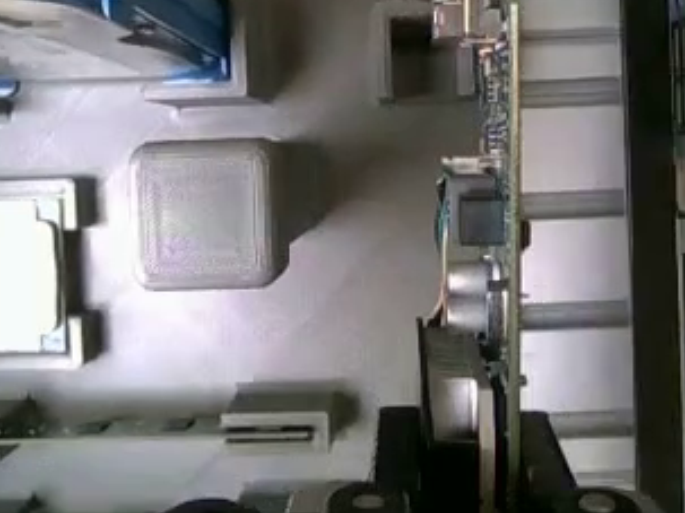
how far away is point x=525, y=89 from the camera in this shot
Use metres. Its depth is about 0.309 metres.
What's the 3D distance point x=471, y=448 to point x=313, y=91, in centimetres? ~20.2 centimetres
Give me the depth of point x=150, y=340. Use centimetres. Roughly 32.5 centimetres from the viewpoint.
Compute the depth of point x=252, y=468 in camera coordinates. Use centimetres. Close to 32.2 centimetres.
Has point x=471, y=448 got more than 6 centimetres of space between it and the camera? yes
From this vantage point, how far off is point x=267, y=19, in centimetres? Somewhere near 31.1 centimetres.
